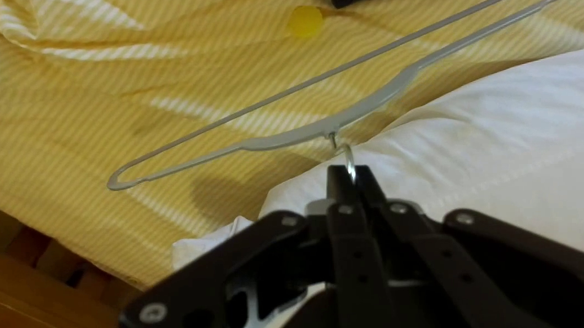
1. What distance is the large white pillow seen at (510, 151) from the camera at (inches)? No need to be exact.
Approximately 13in
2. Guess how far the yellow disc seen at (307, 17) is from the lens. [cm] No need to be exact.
Approximately 39cm
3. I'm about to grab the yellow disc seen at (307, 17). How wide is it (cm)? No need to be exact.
Approximately 3cm
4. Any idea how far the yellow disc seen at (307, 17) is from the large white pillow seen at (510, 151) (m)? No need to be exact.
Approximately 0.21m
